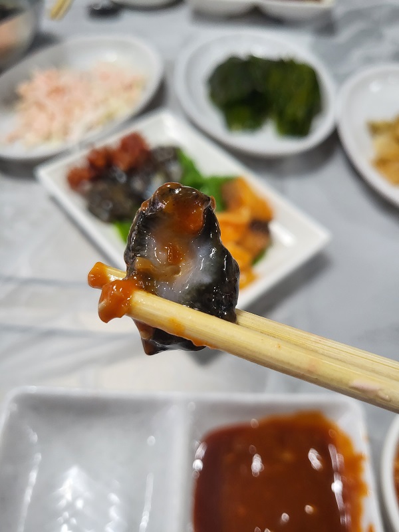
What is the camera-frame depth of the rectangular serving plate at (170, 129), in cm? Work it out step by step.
Opposite edges: (37, 170), (328, 240)
Physical span across the line of sight ~ 18.7 cm
Span in pixels = sqrt((328 - 37)**2 + (240 - 170)**2) = 299 px
Focal length ~ 400 px
Distance from the camera = focal length * physical span / span in pixels = 400 * 18.7 / 299 = 25.0 cm
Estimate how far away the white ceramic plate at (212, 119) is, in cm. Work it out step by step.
Opposite edges: (173, 88), (336, 88)
Physical span across the line of sight ~ 13.2 cm
Span in pixels = 336 - 173 = 163 px
Distance from the camera = focal length * physical span / span in pixels = 400 * 13.2 / 163 = 32.4 cm
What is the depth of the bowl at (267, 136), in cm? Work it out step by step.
Opposite edges: (174, 89), (336, 89)
Physical span across the line of sight ~ 13.1 cm
Span in pixels = 336 - 174 = 162 px
Distance from the camera = focal length * physical span / span in pixels = 400 * 13.1 / 162 = 32.3 cm
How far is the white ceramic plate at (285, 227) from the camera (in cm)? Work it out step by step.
Opposite edges: (74, 153), (260, 298)
Physical span across the line of sight ~ 14.8 cm
Span in pixels = sqrt((260 - 74)**2 + (298 - 153)**2) = 236 px
Distance from the camera = focal length * physical span / span in pixels = 400 * 14.8 / 236 = 25.1 cm
